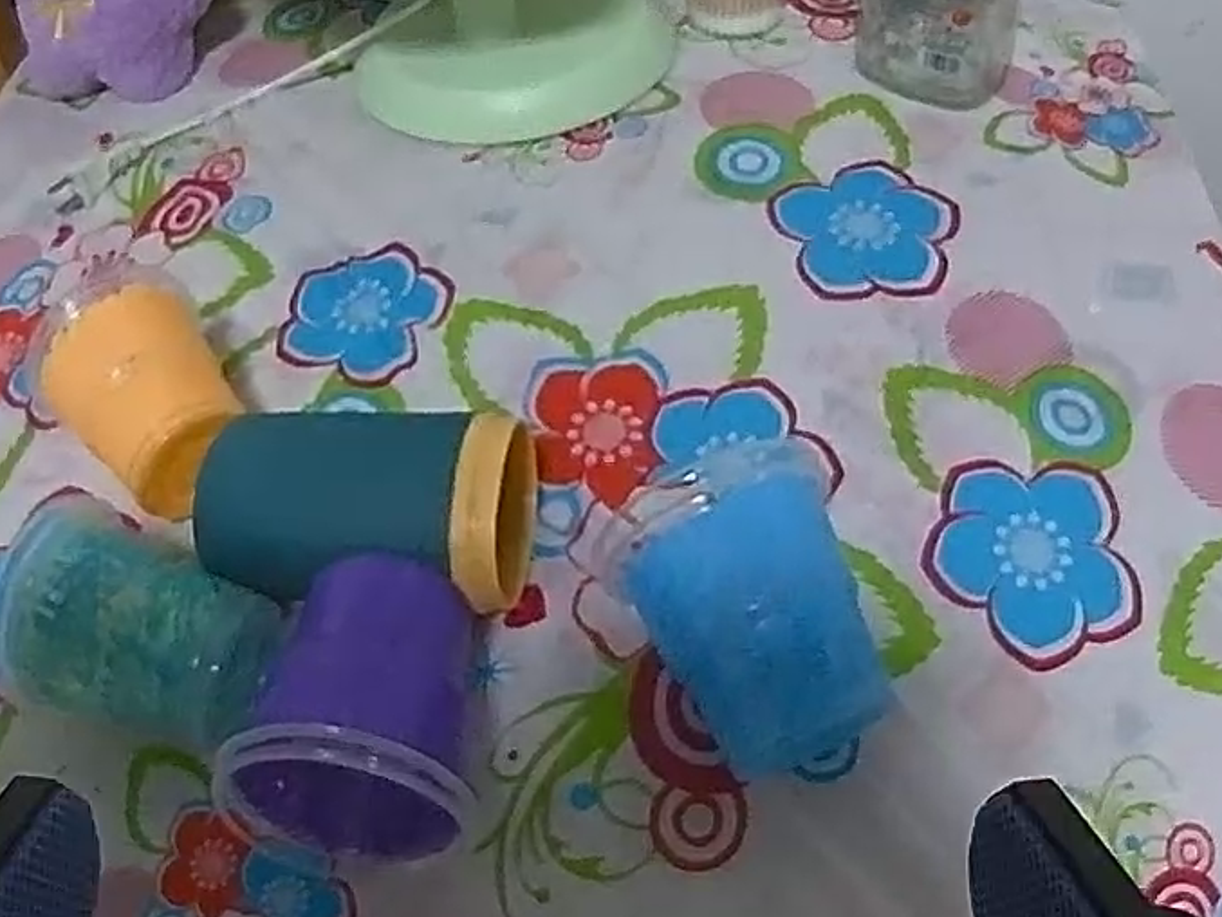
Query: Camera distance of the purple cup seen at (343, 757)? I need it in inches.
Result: approximately 10.7 in
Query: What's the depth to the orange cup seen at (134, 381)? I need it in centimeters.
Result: approximately 38.7 cm
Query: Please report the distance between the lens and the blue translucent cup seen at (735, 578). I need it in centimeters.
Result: approximately 30.5 cm
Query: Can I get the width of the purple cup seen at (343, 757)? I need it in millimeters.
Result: approximately 58 mm
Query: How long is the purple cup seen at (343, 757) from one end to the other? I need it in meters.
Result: approximately 0.093 m
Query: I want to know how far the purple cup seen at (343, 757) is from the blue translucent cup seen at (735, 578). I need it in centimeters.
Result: approximately 11.7 cm
